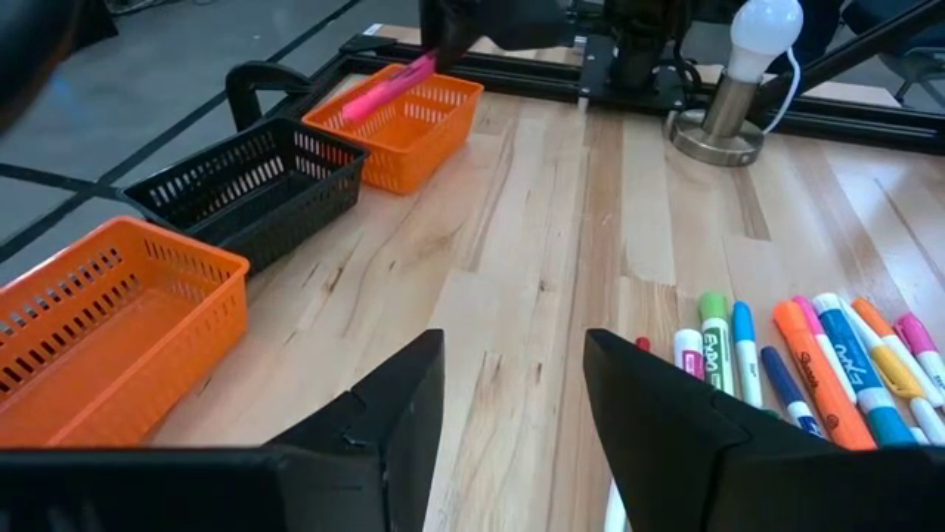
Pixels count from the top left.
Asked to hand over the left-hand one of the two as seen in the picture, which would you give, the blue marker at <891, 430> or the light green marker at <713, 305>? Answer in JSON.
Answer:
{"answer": "the light green marker"}
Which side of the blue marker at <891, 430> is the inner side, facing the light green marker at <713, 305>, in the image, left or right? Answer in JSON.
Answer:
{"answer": "left"}
